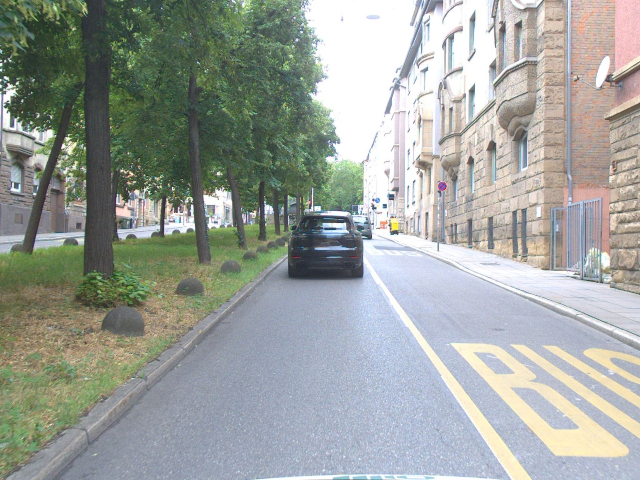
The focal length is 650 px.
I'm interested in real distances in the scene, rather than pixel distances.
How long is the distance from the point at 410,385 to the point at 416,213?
44.2 metres

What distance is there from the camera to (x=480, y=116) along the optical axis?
2827cm

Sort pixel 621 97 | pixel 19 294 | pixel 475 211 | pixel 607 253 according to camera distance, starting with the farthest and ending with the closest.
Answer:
1. pixel 475 211
2. pixel 607 253
3. pixel 621 97
4. pixel 19 294

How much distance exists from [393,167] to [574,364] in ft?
193

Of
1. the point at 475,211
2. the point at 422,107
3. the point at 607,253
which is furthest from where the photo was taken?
the point at 422,107

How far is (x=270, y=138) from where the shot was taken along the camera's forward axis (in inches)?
1045

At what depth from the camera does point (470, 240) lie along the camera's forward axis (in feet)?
101

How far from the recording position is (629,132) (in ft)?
45.7

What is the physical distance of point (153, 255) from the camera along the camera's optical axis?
18.8 metres

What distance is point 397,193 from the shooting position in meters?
64.6

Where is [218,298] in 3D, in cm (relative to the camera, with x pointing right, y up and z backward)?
(-179, -98, -1152)

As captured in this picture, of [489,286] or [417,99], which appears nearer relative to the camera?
[489,286]

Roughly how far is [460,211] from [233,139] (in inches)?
591

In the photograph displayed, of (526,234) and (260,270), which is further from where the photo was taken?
(526,234)

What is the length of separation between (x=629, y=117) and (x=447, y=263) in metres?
9.61

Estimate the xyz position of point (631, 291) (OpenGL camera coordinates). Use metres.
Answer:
(6.60, -1.03, -13.40)

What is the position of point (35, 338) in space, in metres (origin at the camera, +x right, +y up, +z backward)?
(-3.12, -1.03, -7.25)

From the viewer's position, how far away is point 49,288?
1085 centimetres

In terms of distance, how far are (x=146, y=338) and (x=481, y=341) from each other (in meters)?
4.26

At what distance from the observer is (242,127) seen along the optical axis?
889 inches

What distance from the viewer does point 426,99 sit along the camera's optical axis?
4333cm

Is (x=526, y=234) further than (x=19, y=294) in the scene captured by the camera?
Yes

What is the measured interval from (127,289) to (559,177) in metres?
14.5
